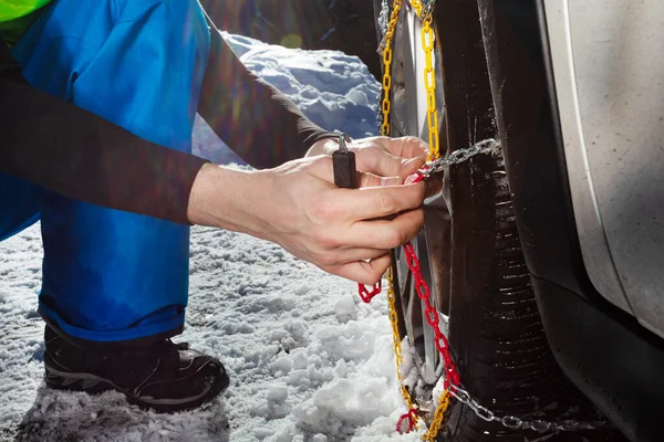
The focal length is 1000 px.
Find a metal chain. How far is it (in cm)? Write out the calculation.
Pixel: (519, 421)
Edge pixels: (449, 392), (604, 427)
Apparent size = sqrt((604 - 449)**2 + (427 - 392)**2) = 159 px
Real size ~ 18.7 cm
Distance from the camera = focal length * real size / apparent size = 1000 * 18.7 / 159 = 117.6 cm
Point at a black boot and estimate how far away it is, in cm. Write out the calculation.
Pixel: (137, 374)
Edge pixels: (44, 360), (228, 382)
Apparent size = sqrt((228 - 44)**2 + (382 - 360)**2) = 185 px
Real size ~ 29.3 cm
Distance from the camera = focal length * real size / apparent size = 1000 * 29.3 / 185 = 158.4 cm
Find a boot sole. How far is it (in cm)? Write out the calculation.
Pixel: (133, 399)
Edge pixels: (44, 379), (224, 390)
Apparent size = sqrt((224 - 44)**2 + (390 - 379)**2) = 180 px
Real size ~ 28.5 cm
Distance from the camera = focal length * real size / apparent size = 1000 * 28.5 / 180 = 158.3 cm
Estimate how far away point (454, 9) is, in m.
1.124
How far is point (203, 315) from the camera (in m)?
1.860
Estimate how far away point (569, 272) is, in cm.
102.0
